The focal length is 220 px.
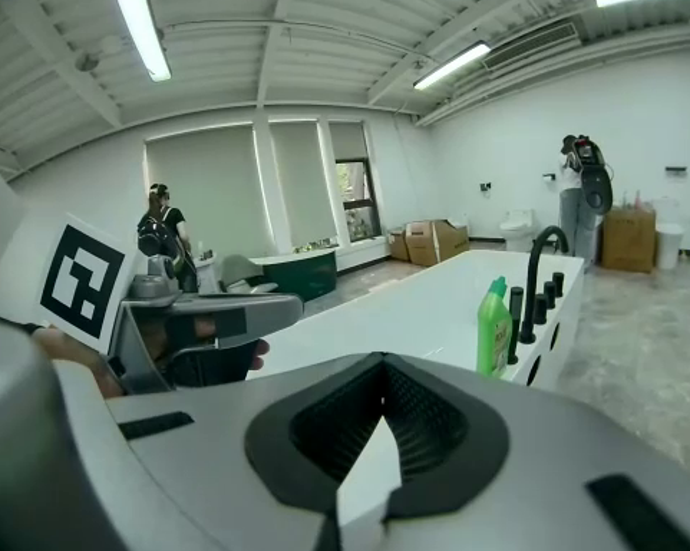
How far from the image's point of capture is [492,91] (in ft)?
6.419

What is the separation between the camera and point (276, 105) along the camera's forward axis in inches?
101.79

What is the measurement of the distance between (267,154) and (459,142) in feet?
10.598

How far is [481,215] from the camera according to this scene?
3.229m

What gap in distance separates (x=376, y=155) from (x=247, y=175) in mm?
2088

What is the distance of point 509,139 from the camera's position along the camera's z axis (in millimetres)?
2274

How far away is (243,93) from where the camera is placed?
2174 mm

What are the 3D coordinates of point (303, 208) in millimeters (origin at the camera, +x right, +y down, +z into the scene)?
(-639, -984, 3149)

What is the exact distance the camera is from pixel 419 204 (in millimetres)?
3724

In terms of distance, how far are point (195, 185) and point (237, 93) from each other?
1.316 meters

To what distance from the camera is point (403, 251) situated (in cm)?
327.3

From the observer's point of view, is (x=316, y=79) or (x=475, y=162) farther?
(x=475, y=162)

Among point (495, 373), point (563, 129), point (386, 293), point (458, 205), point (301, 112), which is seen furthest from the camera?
point (458, 205)

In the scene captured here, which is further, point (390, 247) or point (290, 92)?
point (390, 247)

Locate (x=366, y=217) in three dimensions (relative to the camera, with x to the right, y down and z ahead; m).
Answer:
(0.373, -1.043, 3.770)

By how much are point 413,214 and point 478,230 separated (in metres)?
1.243

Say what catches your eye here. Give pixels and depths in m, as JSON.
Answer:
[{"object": "bottle", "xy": [495, 326], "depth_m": 0.319}]

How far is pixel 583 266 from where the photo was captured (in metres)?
0.654
